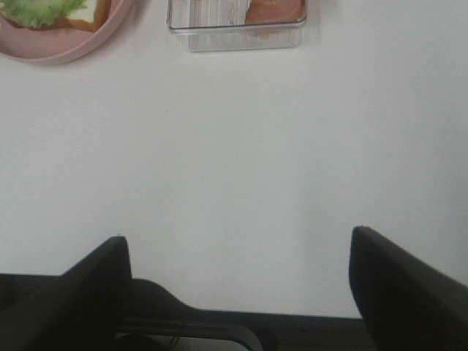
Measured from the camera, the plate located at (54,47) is 40.4 cm away.
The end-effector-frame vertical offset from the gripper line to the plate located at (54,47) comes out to 4.6 cm up.
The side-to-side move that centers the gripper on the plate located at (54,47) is 18.9 cm to the left.
